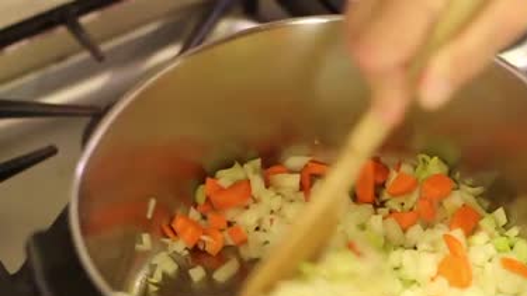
What distance is the chopped vegetable mixture at x=361, y=277 from the camera at, in cm? Round it. Say it as you would aloud.
Seventy-three centimetres
Please compare the pot handle at x=68, y=292 and the pot interior at x=308, y=115 and say which is nearer to the camera.
The pot handle
From this vantage point, how far off is the diced carrot at x=456, y=264, in cm? Round it. Say it as you would aloud.
Seventy-three centimetres
